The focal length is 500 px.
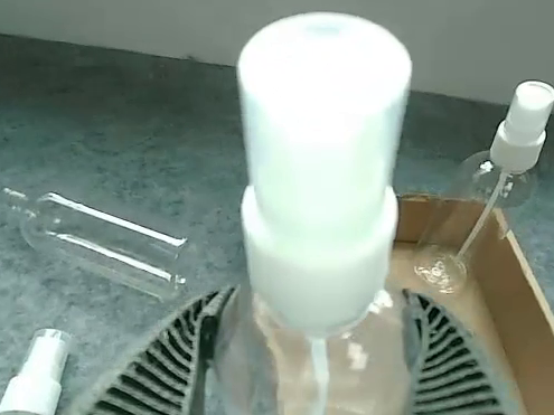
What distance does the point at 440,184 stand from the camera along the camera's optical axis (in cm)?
39.5

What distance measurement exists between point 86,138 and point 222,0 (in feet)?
0.524

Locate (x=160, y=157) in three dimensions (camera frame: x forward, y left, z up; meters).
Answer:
(0.365, 0.083, 0.036)

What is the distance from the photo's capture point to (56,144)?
357 mm

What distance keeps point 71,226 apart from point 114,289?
0.054 metres

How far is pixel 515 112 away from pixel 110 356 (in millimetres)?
233

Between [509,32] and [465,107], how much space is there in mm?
75

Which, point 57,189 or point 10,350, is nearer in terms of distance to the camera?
point 10,350

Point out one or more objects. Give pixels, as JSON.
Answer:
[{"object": "clear bottle", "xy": [319, 382]}]

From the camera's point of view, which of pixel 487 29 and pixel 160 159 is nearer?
pixel 160 159

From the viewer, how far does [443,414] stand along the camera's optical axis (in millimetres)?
82

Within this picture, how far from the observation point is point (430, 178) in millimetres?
398

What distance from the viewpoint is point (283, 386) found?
3.58 inches

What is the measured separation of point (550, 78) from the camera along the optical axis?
47.3cm

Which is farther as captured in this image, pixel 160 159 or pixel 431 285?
pixel 160 159

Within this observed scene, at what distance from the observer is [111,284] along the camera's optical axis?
0.289 m

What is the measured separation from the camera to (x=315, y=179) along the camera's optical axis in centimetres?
6.3

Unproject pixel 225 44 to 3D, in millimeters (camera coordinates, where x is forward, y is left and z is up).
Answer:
(446, 45, 144)
